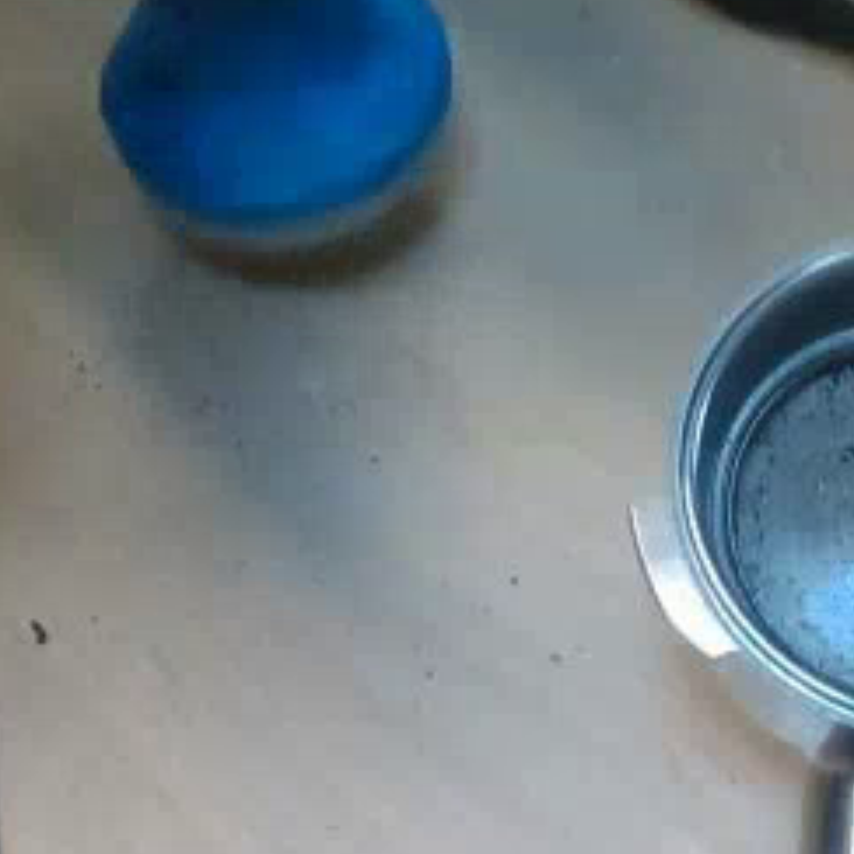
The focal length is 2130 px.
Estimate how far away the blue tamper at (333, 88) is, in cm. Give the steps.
True size ≈ 5.0 cm
Endpoints: (116, 146), (451, 58)
Apparent size = √((451 - 116)² + (146 - 58)²) = 346 px
Depth = focal length · true size / apparent size = 2130 · 5.0 / 346 = 30.8 cm
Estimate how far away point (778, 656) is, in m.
0.231
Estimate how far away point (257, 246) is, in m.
0.312
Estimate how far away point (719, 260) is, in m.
0.323
